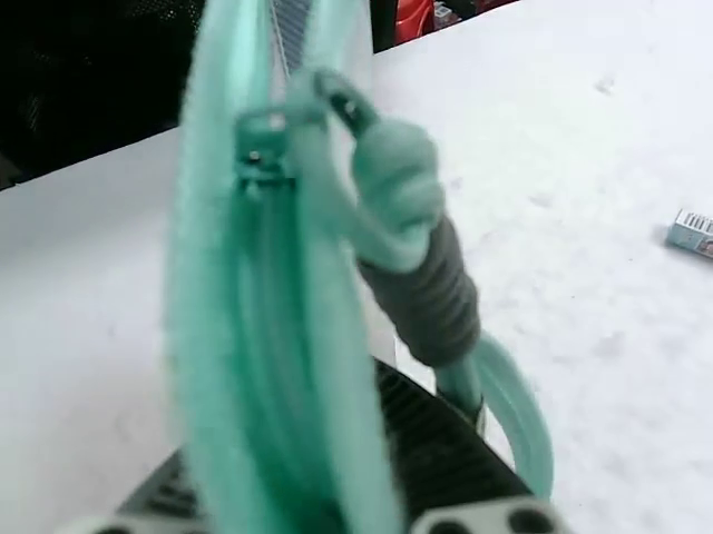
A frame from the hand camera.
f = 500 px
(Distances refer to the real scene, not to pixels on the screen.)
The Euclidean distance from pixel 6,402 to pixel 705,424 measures 366mm.
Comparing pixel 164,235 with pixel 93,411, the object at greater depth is pixel 164,235.
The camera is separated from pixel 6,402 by 286mm.
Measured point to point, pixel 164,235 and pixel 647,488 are 321mm apart.
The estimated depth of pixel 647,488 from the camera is 221mm.
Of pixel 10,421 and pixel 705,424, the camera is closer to pixel 705,424.
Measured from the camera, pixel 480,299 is 293mm away.
